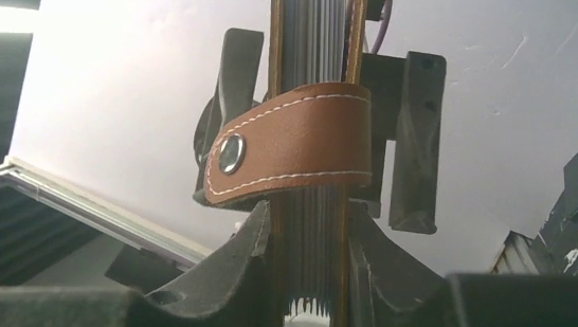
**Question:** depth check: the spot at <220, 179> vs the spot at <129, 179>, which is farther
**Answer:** For the spot at <220, 179> versus the spot at <129, 179>, the deeper object is the spot at <129, 179>.

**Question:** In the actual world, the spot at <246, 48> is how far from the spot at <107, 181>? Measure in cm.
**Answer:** The distance from the spot at <246, 48> to the spot at <107, 181> is 74.5 cm.

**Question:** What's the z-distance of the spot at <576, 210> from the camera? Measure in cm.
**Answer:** As far as I can tell, the spot at <576, 210> is 54.1 cm from the camera.

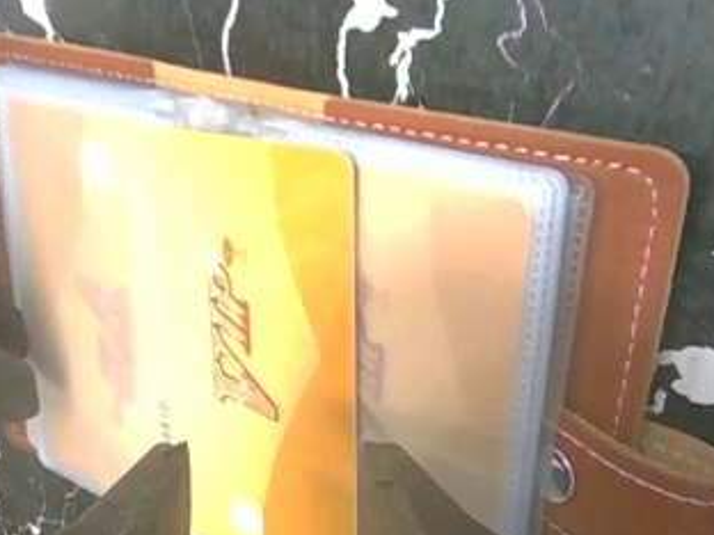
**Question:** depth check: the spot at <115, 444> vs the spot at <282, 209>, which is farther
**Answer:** For the spot at <115, 444> versus the spot at <282, 209>, the deeper object is the spot at <115, 444>.

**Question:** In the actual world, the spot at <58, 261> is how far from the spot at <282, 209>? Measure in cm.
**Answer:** The distance from the spot at <58, 261> to the spot at <282, 209> is 6.6 cm.

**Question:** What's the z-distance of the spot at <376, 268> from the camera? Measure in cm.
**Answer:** As far as I can tell, the spot at <376, 268> is 15.8 cm from the camera.

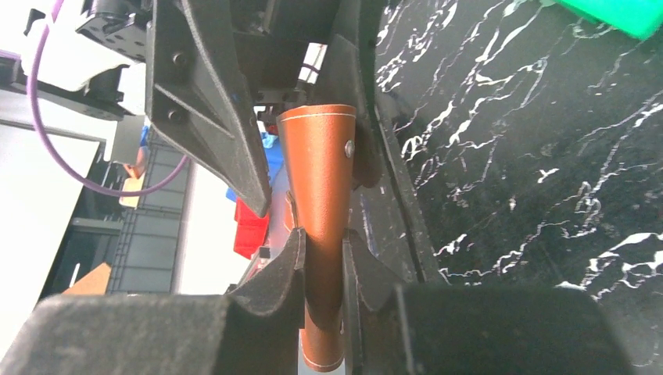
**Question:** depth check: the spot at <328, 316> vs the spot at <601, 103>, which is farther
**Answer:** For the spot at <328, 316> versus the spot at <601, 103>, the deeper object is the spot at <601, 103>.

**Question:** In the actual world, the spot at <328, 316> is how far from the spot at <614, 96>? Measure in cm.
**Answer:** The distance from the spot at <328, 316> to the spot at <614, 96> is 22.8 cm.

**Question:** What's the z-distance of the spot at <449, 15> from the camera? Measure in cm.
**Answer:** As far as I can tell, the spot at <449, 15> is 37.5 cm from the camera.

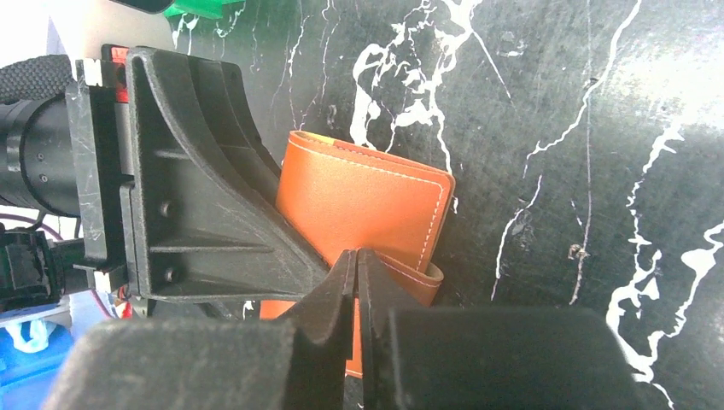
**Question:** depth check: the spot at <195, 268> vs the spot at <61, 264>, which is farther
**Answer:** For the spot at <195, 268> versus the spot at <61, 264>, the deeper object is the spot at <61, 264>.

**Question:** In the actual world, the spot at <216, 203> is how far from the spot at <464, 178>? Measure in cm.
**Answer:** The distance from the spot at <216, 203> to the spot at <464, 178> is 10.4 cm.

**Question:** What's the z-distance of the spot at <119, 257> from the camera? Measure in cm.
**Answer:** As far as I can tell, the spot at <119, 257> is 15.2 cm from the camera.

